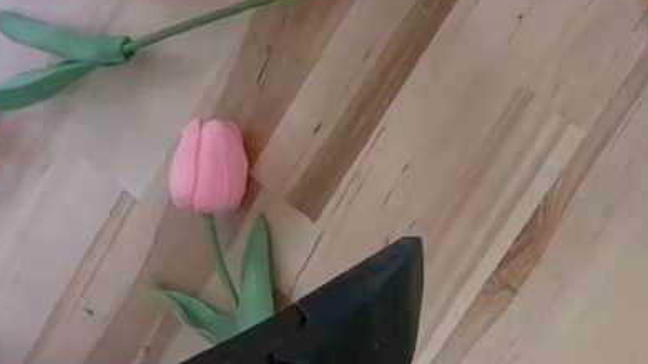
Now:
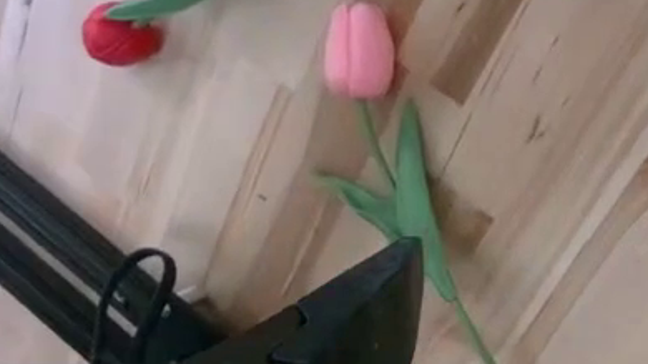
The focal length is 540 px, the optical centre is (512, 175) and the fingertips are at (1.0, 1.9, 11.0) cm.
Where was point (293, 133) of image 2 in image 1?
[133, 242]
